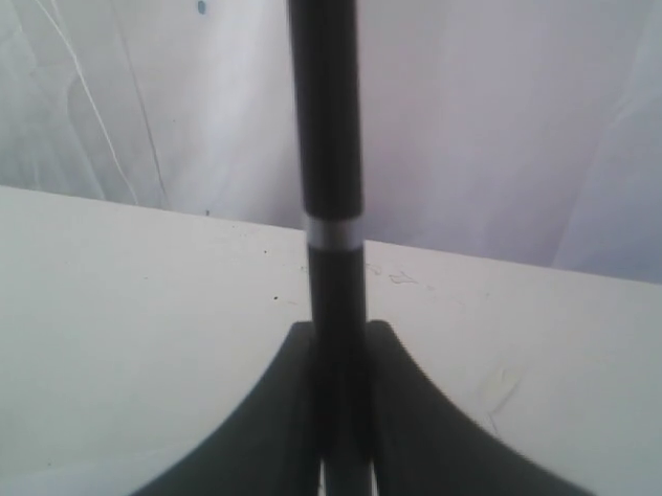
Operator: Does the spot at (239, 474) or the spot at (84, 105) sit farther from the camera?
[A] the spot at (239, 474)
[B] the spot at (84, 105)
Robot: B
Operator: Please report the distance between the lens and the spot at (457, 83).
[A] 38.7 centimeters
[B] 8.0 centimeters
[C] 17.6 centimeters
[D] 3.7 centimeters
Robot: A
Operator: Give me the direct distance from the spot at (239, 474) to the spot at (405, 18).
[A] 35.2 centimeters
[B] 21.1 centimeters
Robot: A
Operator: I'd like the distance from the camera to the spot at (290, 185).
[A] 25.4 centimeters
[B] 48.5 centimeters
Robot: B
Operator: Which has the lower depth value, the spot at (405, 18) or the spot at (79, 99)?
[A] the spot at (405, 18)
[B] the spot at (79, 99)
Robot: A
